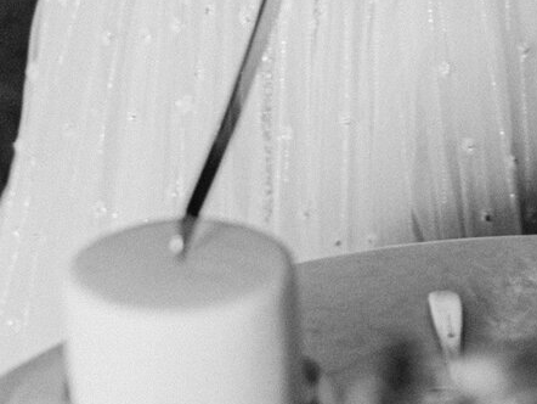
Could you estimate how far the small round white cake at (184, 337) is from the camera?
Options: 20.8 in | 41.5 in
41.5 in
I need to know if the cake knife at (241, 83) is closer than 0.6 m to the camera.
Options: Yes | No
No
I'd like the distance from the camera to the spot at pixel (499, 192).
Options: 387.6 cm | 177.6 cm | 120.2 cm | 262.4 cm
177.6 cm
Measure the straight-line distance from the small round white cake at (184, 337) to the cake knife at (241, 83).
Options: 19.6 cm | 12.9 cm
19.6 cm
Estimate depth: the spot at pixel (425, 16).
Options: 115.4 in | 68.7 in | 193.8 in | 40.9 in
68.7 in
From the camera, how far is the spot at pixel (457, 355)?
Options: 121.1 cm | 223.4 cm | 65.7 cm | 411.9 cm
121.1 cm
